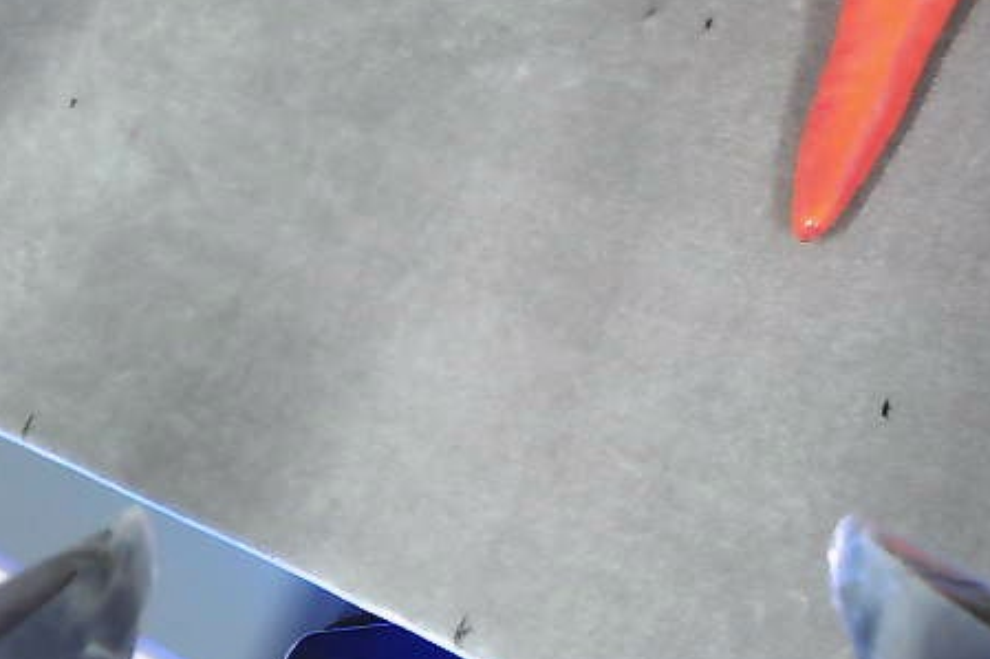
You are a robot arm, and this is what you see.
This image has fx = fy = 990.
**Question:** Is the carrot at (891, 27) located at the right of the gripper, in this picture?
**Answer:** yes

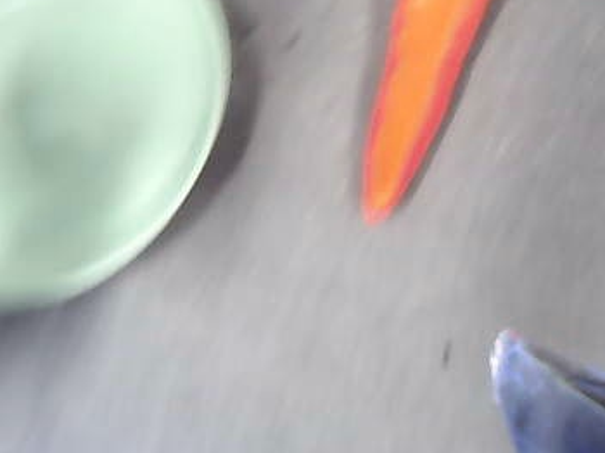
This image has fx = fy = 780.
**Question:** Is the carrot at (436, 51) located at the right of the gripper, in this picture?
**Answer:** yes

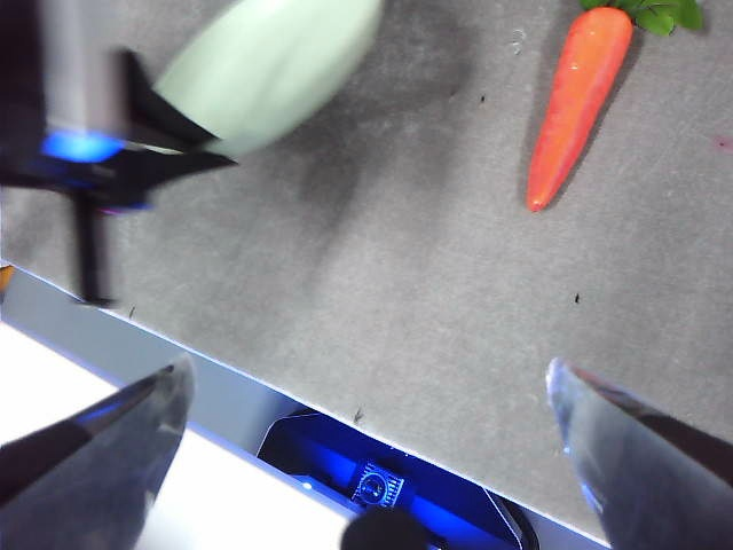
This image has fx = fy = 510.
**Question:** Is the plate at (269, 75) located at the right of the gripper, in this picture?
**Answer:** no

